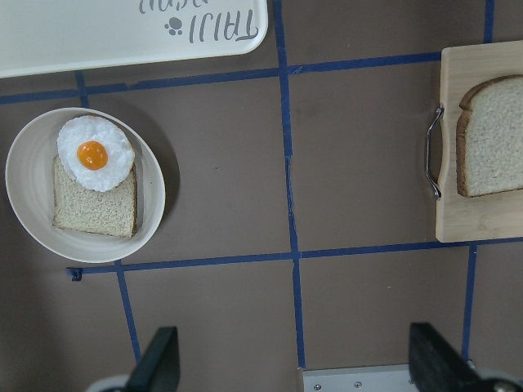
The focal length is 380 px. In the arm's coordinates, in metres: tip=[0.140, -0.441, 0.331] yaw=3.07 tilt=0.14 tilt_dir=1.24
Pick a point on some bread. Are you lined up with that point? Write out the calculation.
Bread: at (489, 128)
Spot straight below the gripper: (282, 182)
Gap right in the picture ≈ 0.244 m
Gap up in the picture ≈ 0.067 m
Picture right, in the arm's axes = (cos(yaw), sin(yaw)) = (cos(3.07), sin(3.07)) = (-0.997, 0.072)
Picture up, in the arm's axes = (-sin(yaw), cos(yaw)) = (-0.072, -0.997)
Move = gap right × picture right + gap up × picture up = 0.244 × (-0.997, 0.072) + 0.067 × (-0.072, -0.997) = (-0.248, -0.049) m
Goal = tip + move = (0.140, -0.441) + (-0.248, -0.049) = (-0.108, -0.490) m
Distance to move = √((-0.248)² + (-0.049)²) = 0.253 m
Lined up (within 0.02 m)? 0.253 ≥ 0.02, so no
